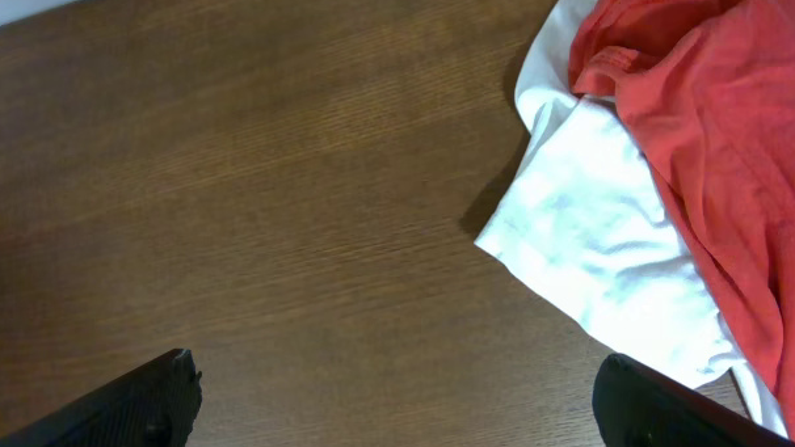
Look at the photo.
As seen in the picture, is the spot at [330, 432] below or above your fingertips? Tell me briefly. In the picture, the spot at [330, 432] is below the fingertips.
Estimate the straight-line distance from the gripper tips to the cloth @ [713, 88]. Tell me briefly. 21.6 centimeters.
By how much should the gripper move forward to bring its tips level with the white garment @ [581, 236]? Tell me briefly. Around 13.8 centimeters to go.
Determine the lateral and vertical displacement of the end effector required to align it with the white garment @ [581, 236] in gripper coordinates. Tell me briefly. Shift 10.1 centimeters to the right and 3.6 centimeters down.
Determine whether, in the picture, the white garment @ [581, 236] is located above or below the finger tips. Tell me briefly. The white garment @ [581, 236] appears above the finger tips in the picture.
